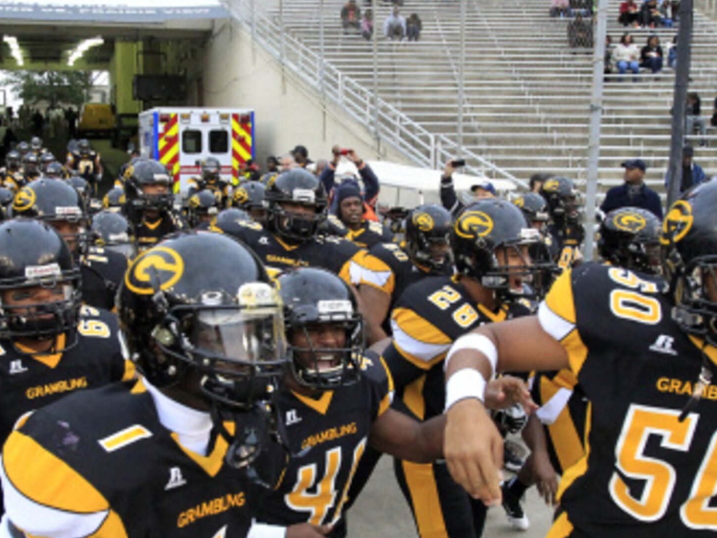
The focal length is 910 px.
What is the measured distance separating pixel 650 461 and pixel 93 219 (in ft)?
20.6

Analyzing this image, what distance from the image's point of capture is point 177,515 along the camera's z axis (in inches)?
80.4

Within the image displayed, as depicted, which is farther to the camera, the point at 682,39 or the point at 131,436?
the point at 682,39

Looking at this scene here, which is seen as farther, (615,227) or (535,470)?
(615,227)

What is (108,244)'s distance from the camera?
24.2 ft

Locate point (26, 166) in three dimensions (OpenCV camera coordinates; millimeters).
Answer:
(-5412, -1657, 14703)

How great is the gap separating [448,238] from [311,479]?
263 cm

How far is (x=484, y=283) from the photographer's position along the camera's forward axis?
4.05 m

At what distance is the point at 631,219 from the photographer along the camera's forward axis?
17.7ft

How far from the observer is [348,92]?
18539mm

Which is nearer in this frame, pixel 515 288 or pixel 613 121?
pixel 515 288

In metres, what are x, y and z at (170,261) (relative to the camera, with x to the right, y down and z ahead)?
(-0.45, -0.02, 2.17)

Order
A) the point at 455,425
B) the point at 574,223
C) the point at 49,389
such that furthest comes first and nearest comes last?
1. the point at 574,223
2. the point at 49,389
3. the point at 455,425

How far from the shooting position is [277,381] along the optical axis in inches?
89.2

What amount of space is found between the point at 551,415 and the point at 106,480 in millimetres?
3016

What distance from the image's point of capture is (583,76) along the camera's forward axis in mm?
16066

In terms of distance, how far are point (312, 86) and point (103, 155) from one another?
18.4 metres

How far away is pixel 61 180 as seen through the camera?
19.2 ft

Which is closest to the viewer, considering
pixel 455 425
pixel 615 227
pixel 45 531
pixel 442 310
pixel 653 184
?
pixel 45 531

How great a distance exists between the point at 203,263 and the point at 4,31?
26.8 m

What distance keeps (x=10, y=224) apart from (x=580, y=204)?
920cm

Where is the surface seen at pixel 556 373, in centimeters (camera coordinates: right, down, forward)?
(82, 44, 382)

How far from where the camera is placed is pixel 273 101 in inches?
857
